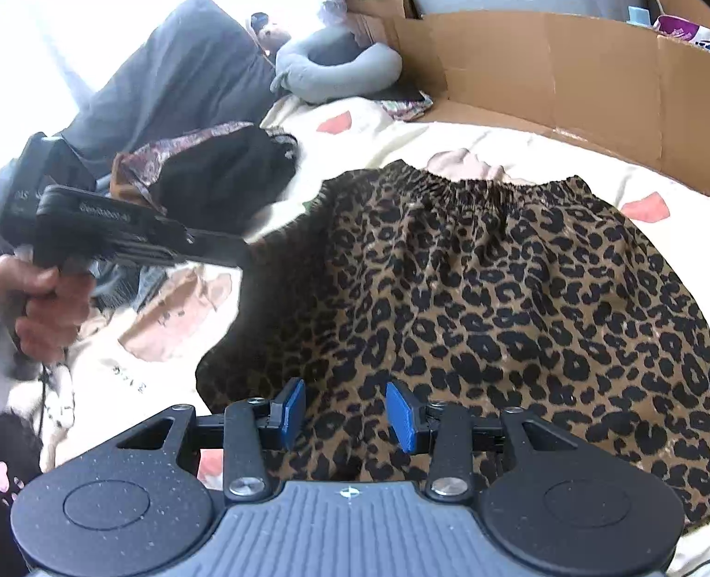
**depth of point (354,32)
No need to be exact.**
about 0.69 m

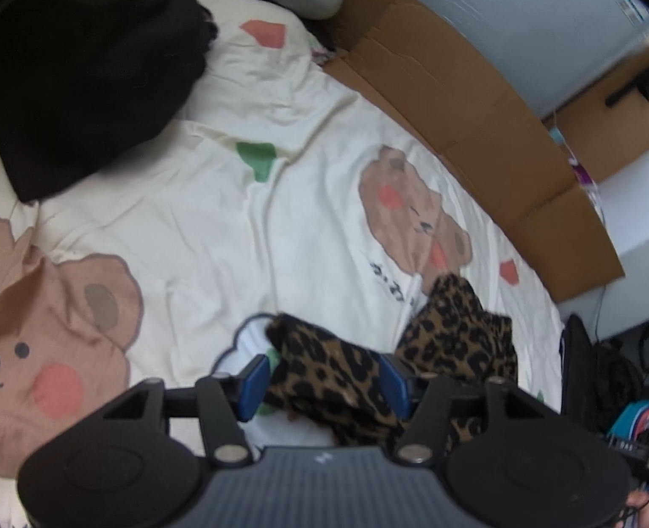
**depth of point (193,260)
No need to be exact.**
about 0.22 m

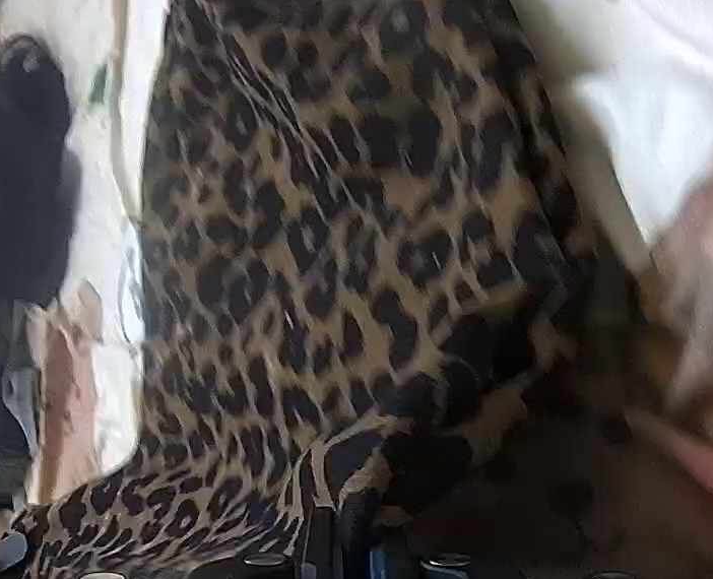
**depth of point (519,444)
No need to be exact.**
about 0.22 m

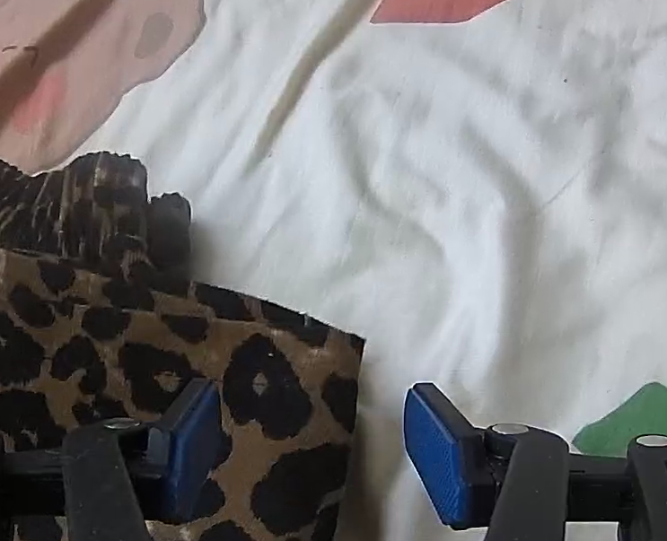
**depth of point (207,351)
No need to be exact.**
about 0.21 m

